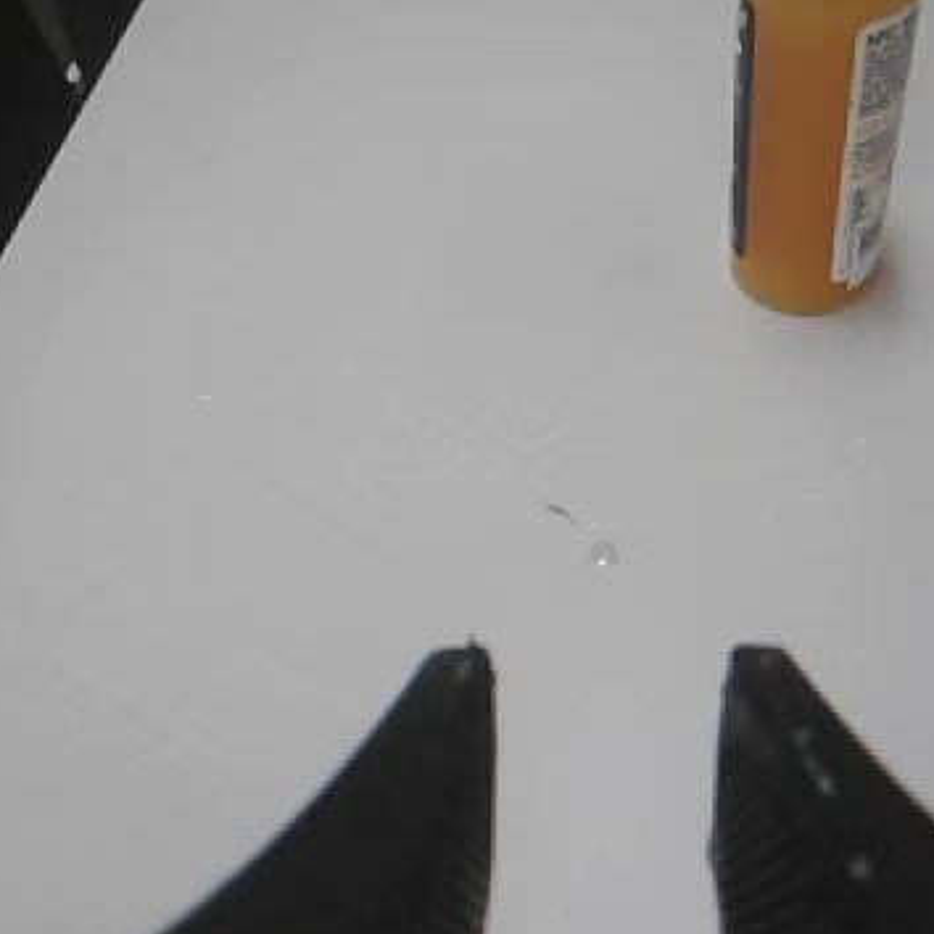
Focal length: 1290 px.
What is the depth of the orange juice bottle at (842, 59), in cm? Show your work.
True size ≈ 4.9 cm
Edge pixels: (737, 53), (911, 64)
Apparent size = √((911 − 737)² + (64 − 53)²) = 174 px
Distance = focal length × true size / apparent size = 1290 × 4.9 / 174 = 36.3 cm
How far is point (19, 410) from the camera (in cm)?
45.2
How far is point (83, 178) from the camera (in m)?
0.527
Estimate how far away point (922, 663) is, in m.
0.368
